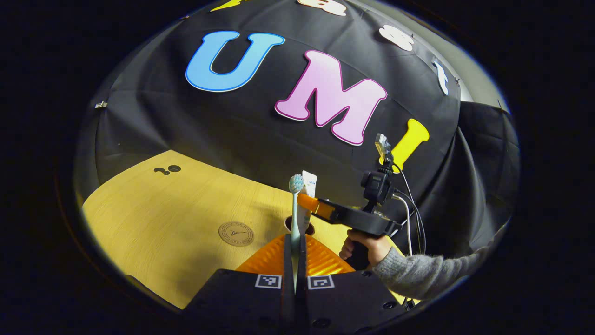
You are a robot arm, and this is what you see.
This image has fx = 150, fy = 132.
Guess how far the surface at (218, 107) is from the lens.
43 centimetres.
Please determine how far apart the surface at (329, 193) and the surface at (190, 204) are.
59 centimetres.
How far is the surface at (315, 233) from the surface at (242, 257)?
28 centimetres.
